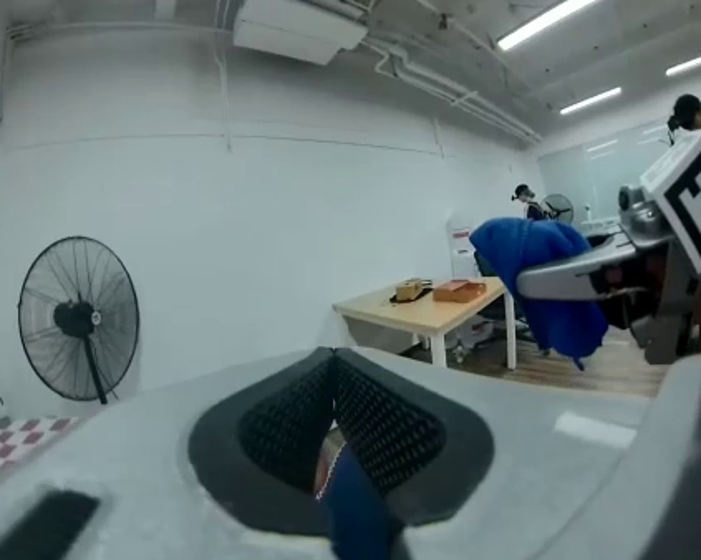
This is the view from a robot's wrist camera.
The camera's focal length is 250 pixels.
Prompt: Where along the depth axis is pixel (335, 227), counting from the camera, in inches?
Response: 75.7 in

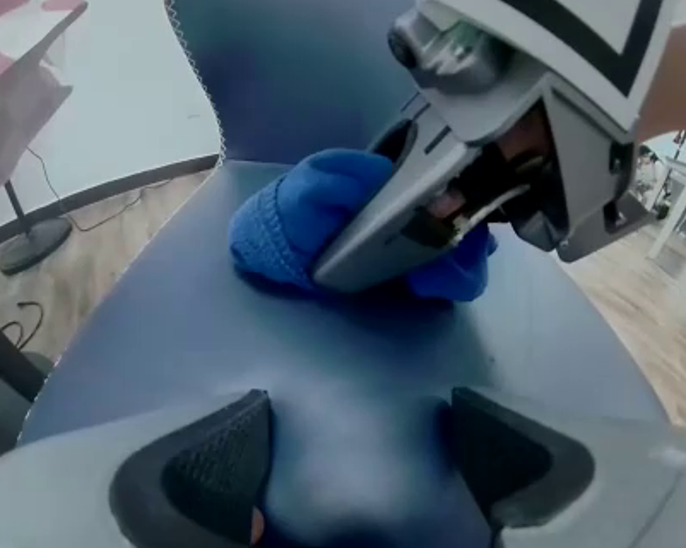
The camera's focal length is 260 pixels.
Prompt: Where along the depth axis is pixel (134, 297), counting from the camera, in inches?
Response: 5.4 in

